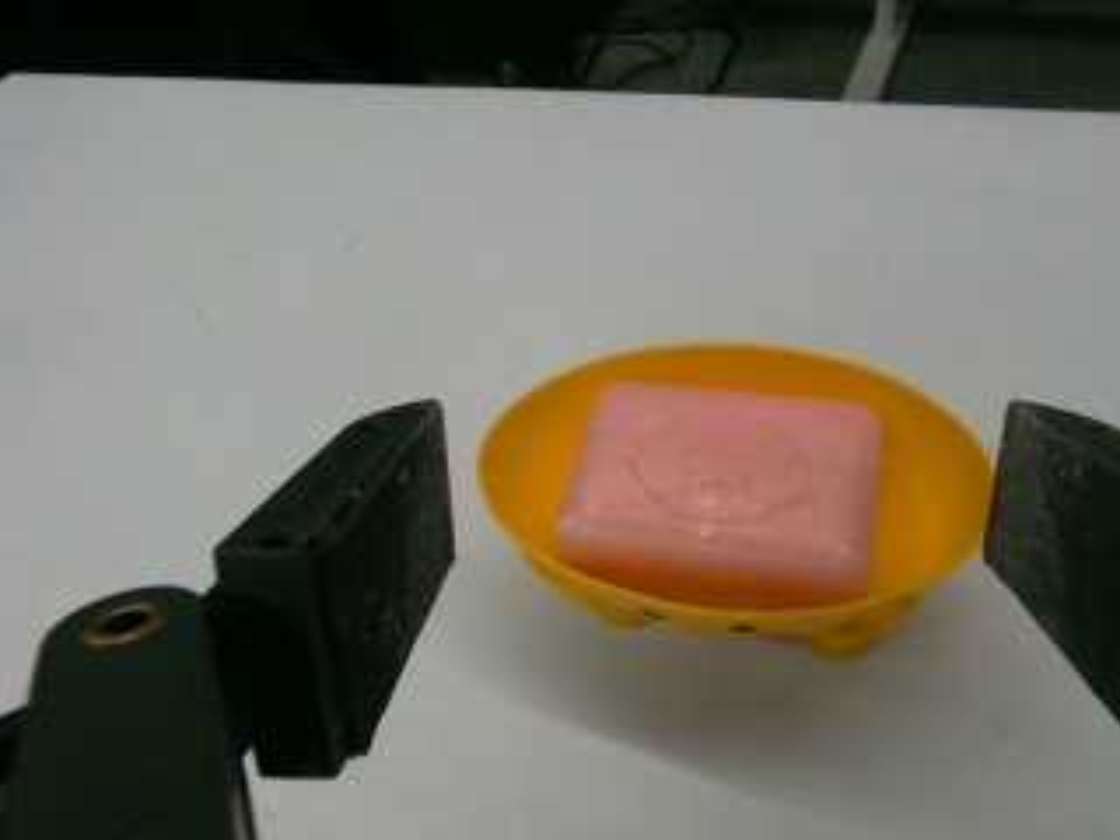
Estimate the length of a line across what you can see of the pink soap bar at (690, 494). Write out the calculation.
Real size ~ 7.3 cm
Endpoints: (568, 484), (872, 511)
Apparent size = sqrt((872 - 568)**2 + (511 - 484)**2) = 305 px
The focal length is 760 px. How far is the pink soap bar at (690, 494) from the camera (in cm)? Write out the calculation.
Depth = focal length * real size / apparent size = 760 * 7.3 / 305 = 18.2 cm
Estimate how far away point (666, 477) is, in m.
0.186
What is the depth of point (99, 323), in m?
0.349
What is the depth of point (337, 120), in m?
0.413
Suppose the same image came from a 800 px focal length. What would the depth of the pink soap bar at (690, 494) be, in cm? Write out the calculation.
Depth = focal length * real size / apparent size = 800 * 7.3 / 305 = 19.1 cm
